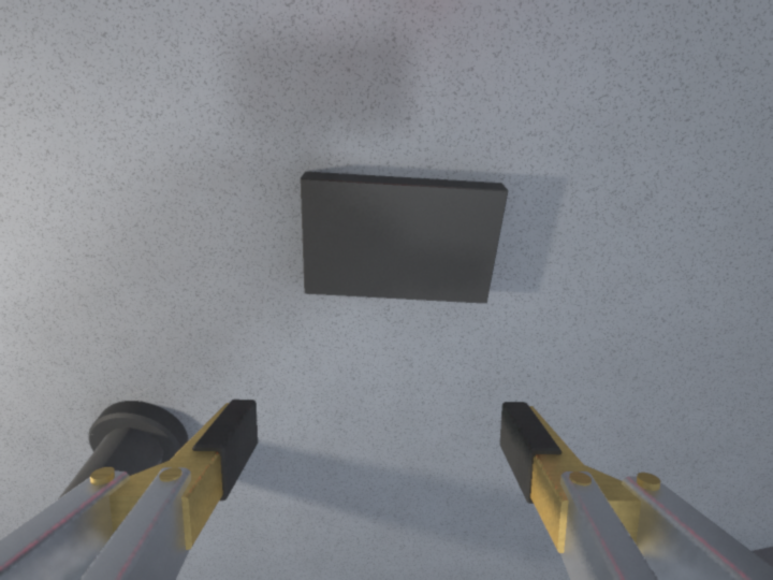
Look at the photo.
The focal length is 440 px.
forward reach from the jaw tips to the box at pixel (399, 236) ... 7.6 inches.
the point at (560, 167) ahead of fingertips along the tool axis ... 7.9 inches.
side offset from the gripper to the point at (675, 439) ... Right: 11.7 inches.
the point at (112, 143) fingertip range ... 11.8 inches.
